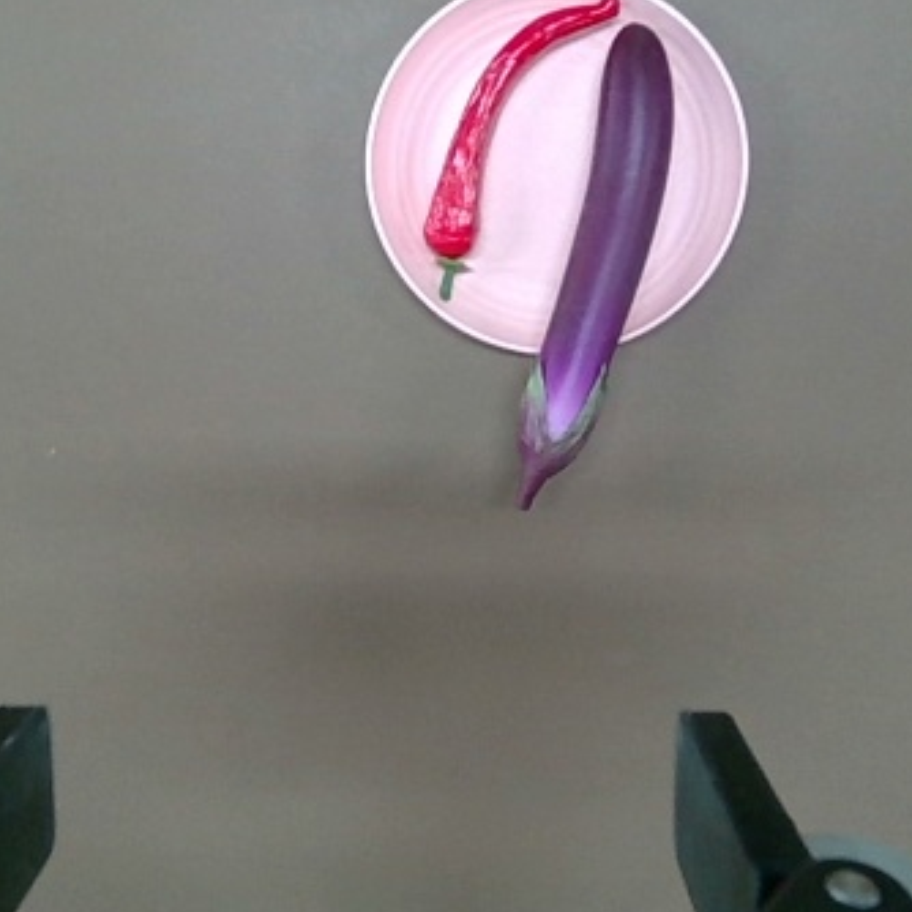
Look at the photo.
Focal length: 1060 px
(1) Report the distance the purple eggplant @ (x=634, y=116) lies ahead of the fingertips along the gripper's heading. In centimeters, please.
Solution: Approximately 36.0cm
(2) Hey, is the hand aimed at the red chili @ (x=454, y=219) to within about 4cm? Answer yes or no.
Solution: No
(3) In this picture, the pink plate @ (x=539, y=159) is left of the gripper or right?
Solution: Right
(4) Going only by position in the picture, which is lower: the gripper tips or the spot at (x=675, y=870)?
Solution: The spot at (x=675, y=870)
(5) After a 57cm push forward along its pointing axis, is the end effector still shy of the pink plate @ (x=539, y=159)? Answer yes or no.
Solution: No
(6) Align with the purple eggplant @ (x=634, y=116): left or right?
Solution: Right
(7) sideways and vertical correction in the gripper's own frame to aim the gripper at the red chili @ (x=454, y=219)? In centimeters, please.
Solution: 2.0cm to the right / 8.7cm up
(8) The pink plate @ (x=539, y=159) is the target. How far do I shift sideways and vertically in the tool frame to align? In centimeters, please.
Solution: 6.5cm to the right / 11.9cm up
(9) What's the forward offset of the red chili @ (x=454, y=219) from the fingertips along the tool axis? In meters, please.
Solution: Approximately 0.396m
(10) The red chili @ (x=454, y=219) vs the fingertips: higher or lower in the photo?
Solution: Higher
